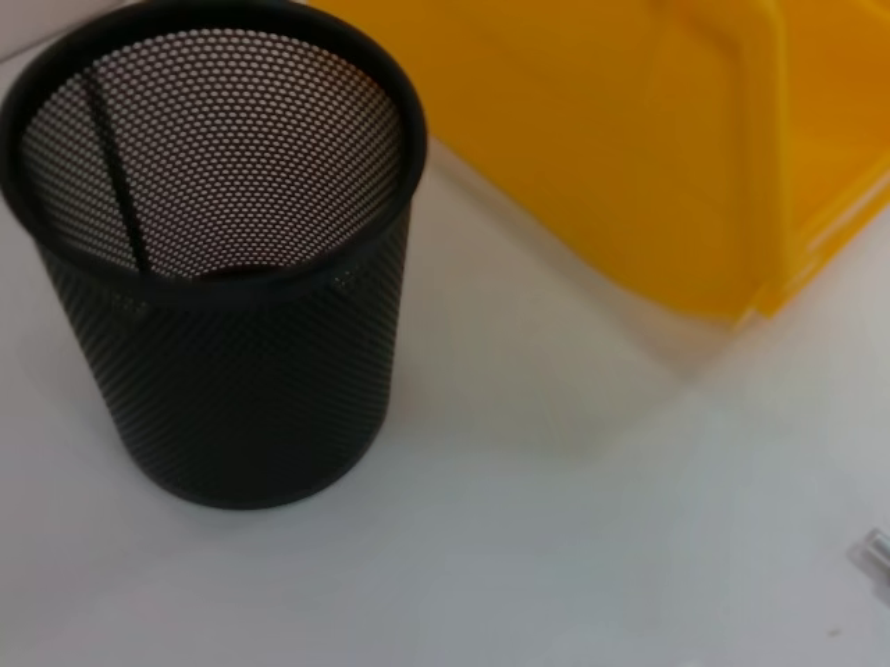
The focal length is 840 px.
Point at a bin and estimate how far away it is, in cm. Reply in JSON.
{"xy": [212, 160], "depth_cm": 22.2}
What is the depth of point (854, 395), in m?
0.274
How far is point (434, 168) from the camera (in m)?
0.310
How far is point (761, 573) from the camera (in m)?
0.237
